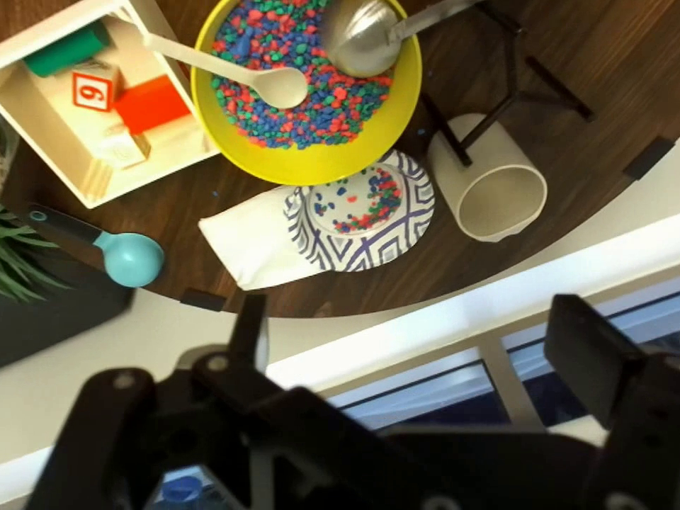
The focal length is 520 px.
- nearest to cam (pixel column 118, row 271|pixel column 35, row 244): Pixel column 118, row 271.
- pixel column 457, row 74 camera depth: 48 cm.
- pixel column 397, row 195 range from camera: 55 cm.
